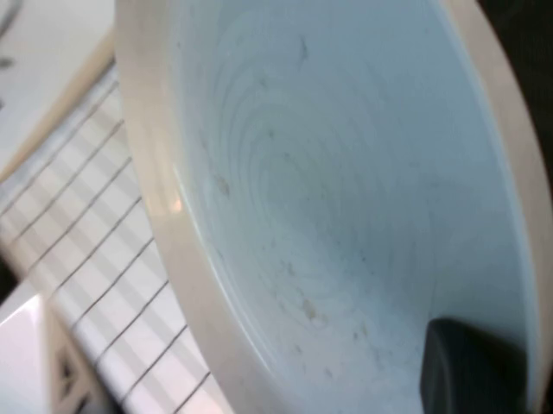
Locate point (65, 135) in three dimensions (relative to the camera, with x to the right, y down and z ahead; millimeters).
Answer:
(-255, -97, 657)

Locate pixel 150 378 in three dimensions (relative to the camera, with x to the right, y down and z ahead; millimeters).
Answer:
(-112, 156, 496)

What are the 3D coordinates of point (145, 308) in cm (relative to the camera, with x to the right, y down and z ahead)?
(-12.4, 9.6, 52.3)

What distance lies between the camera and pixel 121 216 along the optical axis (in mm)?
576

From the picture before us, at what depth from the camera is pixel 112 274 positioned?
553mm

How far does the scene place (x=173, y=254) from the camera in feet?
0.85

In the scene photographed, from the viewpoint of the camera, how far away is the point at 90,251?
0.58 m

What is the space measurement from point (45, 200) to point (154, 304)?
0.22 meters

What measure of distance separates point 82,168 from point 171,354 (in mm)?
263

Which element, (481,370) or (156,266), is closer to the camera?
(481,370)

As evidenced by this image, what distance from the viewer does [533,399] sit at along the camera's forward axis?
0.322ft

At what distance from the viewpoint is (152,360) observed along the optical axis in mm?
501

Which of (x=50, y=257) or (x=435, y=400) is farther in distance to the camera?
(x=50, y=257)

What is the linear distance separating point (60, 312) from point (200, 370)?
0.19 meters

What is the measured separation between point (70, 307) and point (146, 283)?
0.320 ft

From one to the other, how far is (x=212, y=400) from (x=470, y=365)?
405 mm

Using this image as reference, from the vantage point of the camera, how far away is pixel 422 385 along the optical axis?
0.381 feet

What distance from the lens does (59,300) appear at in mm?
573

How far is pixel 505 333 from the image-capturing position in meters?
0.10

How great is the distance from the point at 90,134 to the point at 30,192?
0.10m
